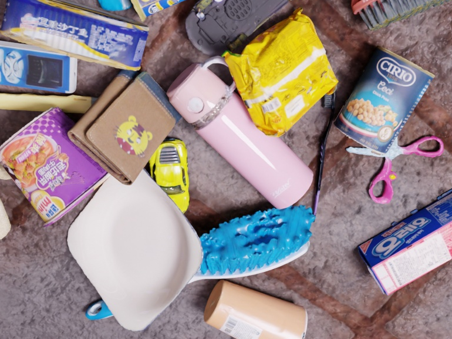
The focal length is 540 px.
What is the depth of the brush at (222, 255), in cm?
68.4
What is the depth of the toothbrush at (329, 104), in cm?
68.9
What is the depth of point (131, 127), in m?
0.580
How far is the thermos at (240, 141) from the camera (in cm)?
63.5
